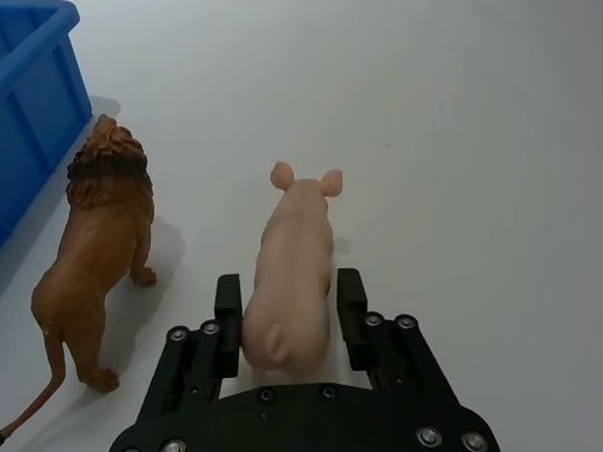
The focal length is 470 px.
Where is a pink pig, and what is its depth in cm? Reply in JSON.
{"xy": [297, 264], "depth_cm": 16.4}
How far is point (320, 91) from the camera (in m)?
0.327
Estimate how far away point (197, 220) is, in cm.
24.4
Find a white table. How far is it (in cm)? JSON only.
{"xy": [490, 123], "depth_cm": 29.8}
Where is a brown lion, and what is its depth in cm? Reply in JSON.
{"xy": [100, 252], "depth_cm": 17.0}
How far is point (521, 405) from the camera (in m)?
0.173
